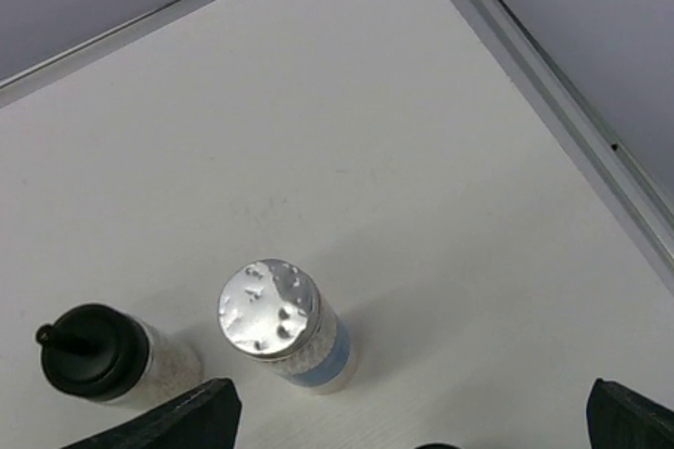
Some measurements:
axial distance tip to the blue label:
154 millimetres
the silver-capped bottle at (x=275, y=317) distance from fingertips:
192 millimetres
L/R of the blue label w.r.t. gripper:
left
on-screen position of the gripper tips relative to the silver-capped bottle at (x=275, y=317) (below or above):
below
